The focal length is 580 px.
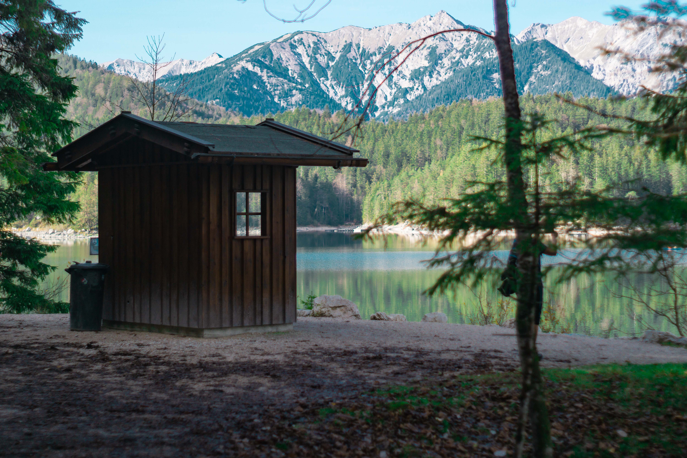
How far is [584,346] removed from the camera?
898 cm

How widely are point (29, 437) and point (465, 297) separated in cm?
2083

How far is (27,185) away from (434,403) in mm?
11713

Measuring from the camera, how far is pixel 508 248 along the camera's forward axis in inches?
169

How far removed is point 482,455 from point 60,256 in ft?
152

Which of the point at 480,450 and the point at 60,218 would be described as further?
the point at 60,218

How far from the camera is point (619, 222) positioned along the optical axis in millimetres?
3459

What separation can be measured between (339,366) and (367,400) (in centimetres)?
177

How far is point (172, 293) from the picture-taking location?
912 cm

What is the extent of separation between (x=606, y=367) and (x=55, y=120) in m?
12.7

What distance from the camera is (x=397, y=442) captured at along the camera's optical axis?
4.18 metres

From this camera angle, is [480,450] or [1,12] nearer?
[480,450]

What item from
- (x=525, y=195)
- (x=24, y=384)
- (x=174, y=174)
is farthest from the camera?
(x=174, y=174)

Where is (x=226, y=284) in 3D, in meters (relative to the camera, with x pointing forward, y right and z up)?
(8.91, -1.78, -0.85)

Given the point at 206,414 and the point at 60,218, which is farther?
the point at 60,218

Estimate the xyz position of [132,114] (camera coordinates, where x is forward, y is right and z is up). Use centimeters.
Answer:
(847, -306, 166)

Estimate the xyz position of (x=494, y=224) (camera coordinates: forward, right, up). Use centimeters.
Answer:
(348, 90, 3)

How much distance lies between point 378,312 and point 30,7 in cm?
1106

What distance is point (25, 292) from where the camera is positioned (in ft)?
47.2

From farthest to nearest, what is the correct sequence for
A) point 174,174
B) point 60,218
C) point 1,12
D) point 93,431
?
point 60,218, point 1,12, point 174,174, point 93,431

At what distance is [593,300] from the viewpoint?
22.5 metres

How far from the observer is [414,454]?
401 centimetres

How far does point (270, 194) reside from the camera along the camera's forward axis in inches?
364
